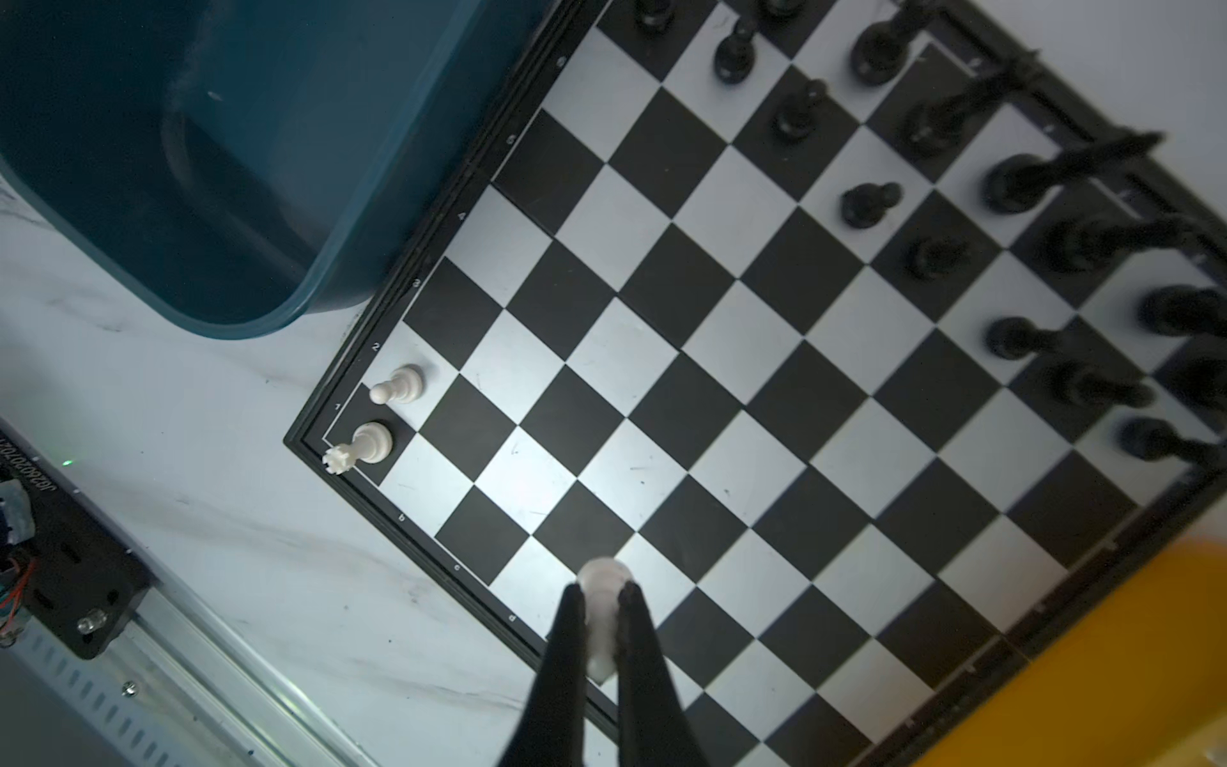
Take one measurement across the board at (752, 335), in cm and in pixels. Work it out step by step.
True span ≈ 31.3 cm
Edge pixels: (495, 113), (1077, 616)
Span in pixels = √((1077 - 495)² + (616 - 113)²) = 769 px
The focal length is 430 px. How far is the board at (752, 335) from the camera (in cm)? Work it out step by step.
Distance = focal length · true span / span in pixels = 430 · 31.3 / 769 = 17.5 cm
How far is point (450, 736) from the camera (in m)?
0.25
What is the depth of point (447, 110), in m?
0.16
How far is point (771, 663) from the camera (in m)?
0.20
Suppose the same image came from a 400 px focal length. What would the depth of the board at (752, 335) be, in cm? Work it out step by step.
Distance = focal length · true span / span in pixels = 400 · 31.3 / 769 = 16.3 cm
